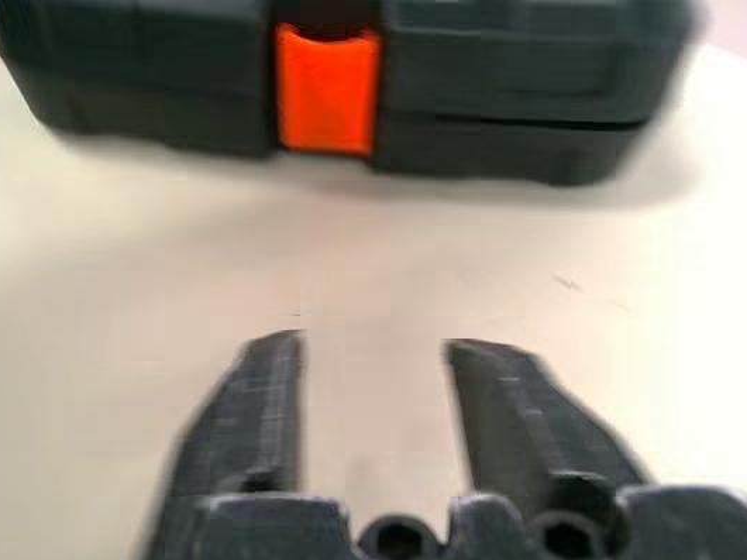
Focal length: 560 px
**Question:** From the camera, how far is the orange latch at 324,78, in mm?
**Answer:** approximately 179 mm

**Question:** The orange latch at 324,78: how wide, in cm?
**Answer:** approximately 3.2 cm

